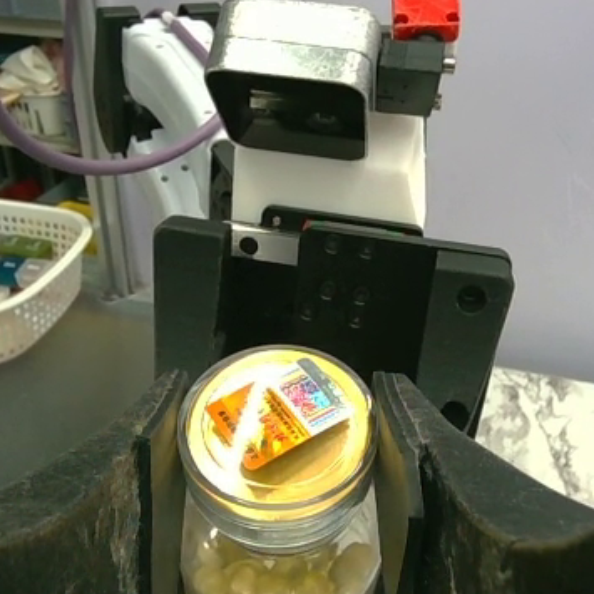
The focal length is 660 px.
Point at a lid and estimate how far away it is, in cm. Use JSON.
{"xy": [275, 477], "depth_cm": 12.1}
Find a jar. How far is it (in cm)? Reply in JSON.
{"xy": [280, 542], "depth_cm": 12.3}
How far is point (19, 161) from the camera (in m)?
2.728
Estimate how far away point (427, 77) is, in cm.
16.9
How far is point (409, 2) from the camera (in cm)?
17.7
